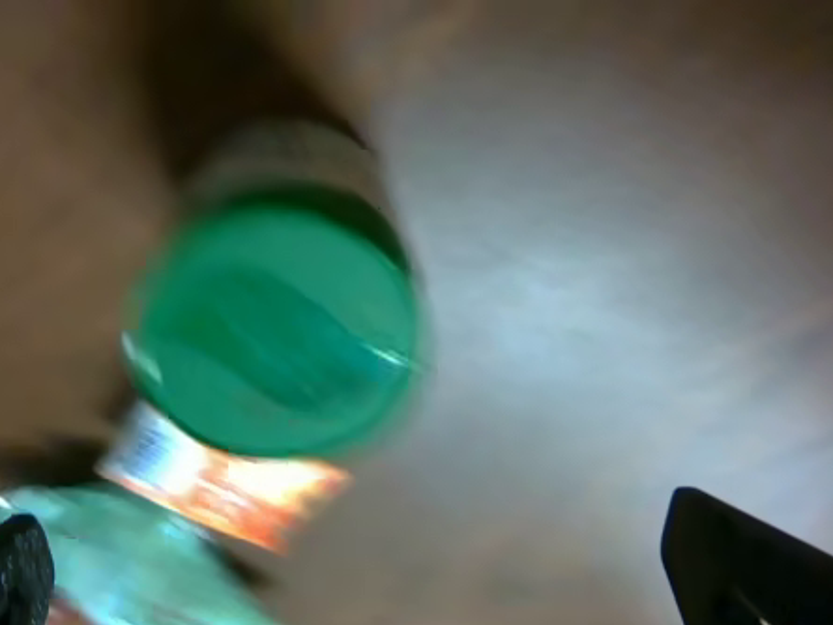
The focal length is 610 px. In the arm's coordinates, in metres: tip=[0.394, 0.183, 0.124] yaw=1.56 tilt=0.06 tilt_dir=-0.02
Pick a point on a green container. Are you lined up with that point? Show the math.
Green container: at (276, 330)
Going straight down, the gripper lands at: (343, 408)
Gap right in the picture ≈ -0.014 m
Gap up in the picture ≈ 0.018 m
Picture right, in the arm's axes = (cos(yaw), sin(yaw)) = (cos(1.56), sin(1.56)) = (0.011, 1.000)
Picture up, in the arm's axes = (-sin(yaw), cos(yaw)) = (-1.000, 0.011)
Move = gap right × picture right + gap up × picture up = -0.014 × (0.011, 1.000) + 0.018 × (-1.000, 0.011) = (-0.018, -0.014) m
New position = tip + move = (0.394, 0.183) + (-0.018, -0.014) = (0.376, 0.169) m
Length of the move = √((-0.018)² + (-0.014)²) = 0.023 m
Lined up (within 0.02 m)? 0.023 ≥ 0.02, so no
